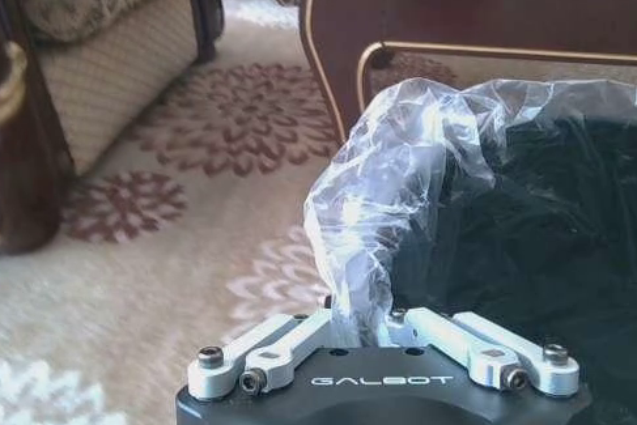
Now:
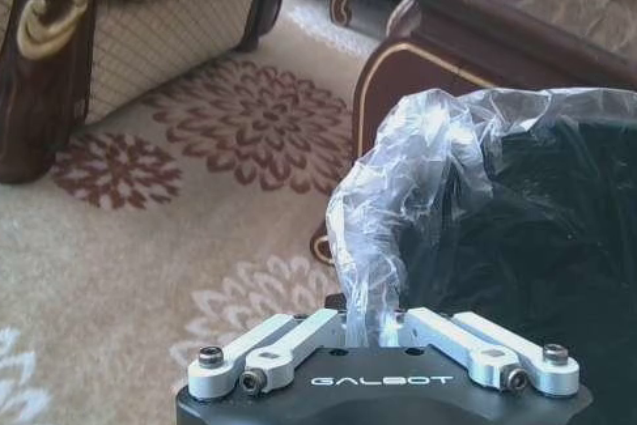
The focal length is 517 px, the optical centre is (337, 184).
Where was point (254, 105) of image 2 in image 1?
[231, 104]
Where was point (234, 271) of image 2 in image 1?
[261, 252]
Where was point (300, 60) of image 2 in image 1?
[261, 50]
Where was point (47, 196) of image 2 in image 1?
[66, 250]
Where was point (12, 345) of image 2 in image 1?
[78, 385]
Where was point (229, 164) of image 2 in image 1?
[225, 163]
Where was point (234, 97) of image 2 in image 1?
[210, 104]
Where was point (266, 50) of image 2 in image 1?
[226, 53]
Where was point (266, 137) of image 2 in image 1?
[252, 128]
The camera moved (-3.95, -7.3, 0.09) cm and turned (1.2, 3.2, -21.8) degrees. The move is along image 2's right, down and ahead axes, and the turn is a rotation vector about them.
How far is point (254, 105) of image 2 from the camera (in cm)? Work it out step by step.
Same point in image 1: (231, 104)
Lens distortion: small
With the camera's turn undone = (231, 104) rotated by (-1.2, -3.2, 21.8) degrees = (237, 75)
Parallax in y = 75 − 105 = -30 px
Pixels from centre = 75 − 184 = -109 px
Depth = (focal length × move down − pixels from centre × move ahead) / parallax = (517 × (-7.3) − (-109) × 0.09) / (-30) = (-3774.1 − (-9.81)) / (-30) = -3764.29 / (-30) = 125.5 cm
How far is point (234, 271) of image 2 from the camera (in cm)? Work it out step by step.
Same point in image 1: (261, 252)
Lens distortion: small
With the camera's turn undone = (261, 252) rotated by (-1.2, -3.2, 21.8) degrees = (209, 225)
Parallax in y = 225 − 271 = -46 px
Pixels from centre = 225 − 184 = 41 px
Depth = (focal length × move down − pixels from centre × move ahead) / parallax = (517 × (-7.3) − 41 × 0.09) / (-46) = (-3774.1 − 3.69) / (-46) = -3777.79 / (-46) = 82.1 cm
